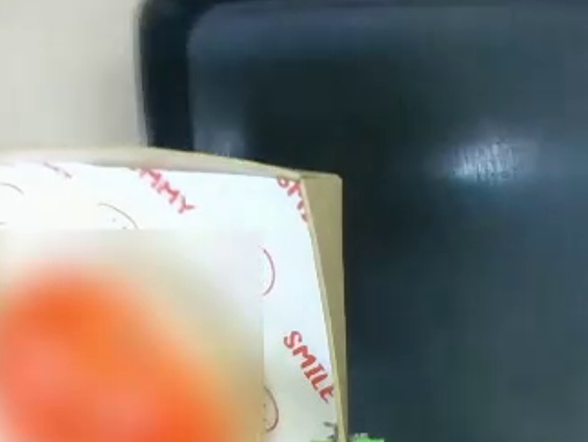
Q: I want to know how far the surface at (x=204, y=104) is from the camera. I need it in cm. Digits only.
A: 33.0
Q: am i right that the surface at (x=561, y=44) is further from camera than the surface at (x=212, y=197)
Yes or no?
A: Yes
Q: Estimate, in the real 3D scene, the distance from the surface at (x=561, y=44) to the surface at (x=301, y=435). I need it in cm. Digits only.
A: 23.2
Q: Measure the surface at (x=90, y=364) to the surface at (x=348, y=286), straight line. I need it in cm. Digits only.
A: 18.9
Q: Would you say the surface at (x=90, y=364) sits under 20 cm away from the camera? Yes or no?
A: Yes
